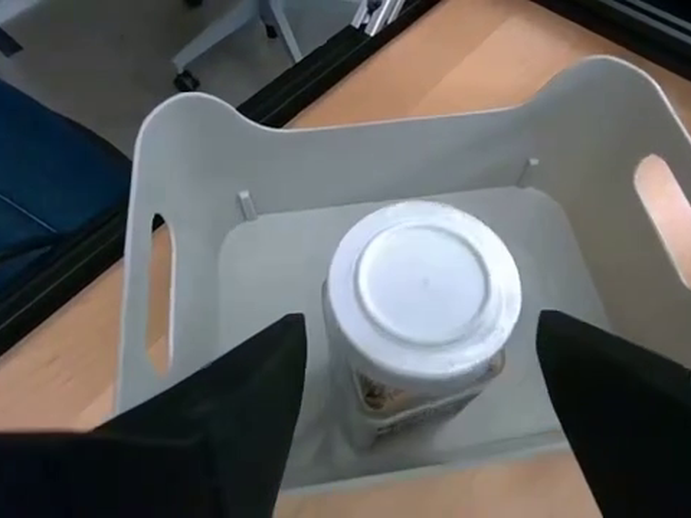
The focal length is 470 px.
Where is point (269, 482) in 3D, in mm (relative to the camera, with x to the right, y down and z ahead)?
(-13, 40, 83)

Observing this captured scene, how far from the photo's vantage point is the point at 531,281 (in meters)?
0.225

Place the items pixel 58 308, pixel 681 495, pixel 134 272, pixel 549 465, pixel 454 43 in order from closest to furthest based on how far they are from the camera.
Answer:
pixel 681 495 < pixel 134 272 < pixel 549 465 < pixel 58 308 < pixel 454 43

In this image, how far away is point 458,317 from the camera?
10.1cm

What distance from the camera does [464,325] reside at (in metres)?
0.100

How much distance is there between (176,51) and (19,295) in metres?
1.529

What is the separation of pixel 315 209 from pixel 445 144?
0.243 ft

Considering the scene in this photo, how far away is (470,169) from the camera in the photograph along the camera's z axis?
0.815ft

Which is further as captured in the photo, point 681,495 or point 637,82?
point 637,82

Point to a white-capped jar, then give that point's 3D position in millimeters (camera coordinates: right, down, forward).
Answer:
(419, 330), at (16, 15, 99)

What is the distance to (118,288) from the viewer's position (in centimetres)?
23.2

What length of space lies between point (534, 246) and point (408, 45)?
163mm

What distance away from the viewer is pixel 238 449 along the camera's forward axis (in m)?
0.069

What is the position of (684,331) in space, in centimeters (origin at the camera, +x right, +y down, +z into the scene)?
(13.1, 2.8, 17.2)

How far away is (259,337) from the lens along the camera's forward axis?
0.092m

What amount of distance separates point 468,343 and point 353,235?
0.038m

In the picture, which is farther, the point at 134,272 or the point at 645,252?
the point at 645,252

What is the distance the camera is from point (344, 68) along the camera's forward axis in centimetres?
29.2
